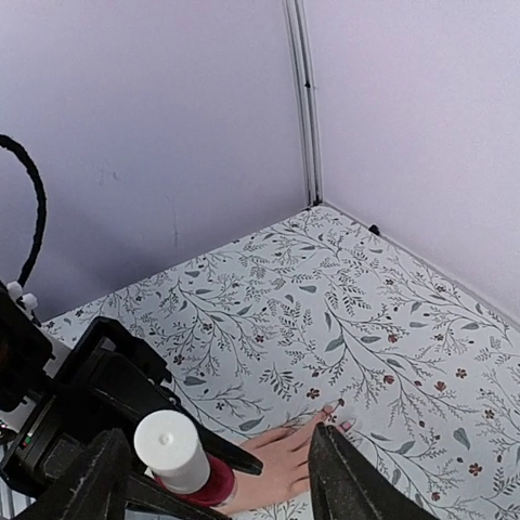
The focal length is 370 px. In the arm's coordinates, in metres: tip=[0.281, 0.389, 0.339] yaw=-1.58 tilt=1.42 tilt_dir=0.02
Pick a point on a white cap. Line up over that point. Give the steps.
White cap: at (165, 439)
Going straight down, the gripper lands at: (233, 483)
Gap right in the image: about -0.008 m
Gap up in the image: about -0.007 m (as if seen from straight overhead; perspective puts the point's pixel above the landing spot)
Image right, in the arm's axes = (cos(yaw), sin(yaw)) = (cos(-1.58), sin(-1.58)) = (-0.009, -1.000)
Image up, in the arm's axes = (-sin(yaw), cos(yaw)) = (1.000, -0.009)
Move = gap right * image right + gap up * image up = -0.008 * (-0.009, -1.000) + (-0.007) * (1.000, -0.009) = (-0.007, 0.008) m
Target = tip + move = (0.281, 0.389) + (-0.007, 0.008) = (0.274, 0.397) m
Length of the move = sqrt((-0.007)^2 + 0.008^2) = 0.011 m
Already lined up (within 0.02 m)? 0.011 < 0.02, so yes
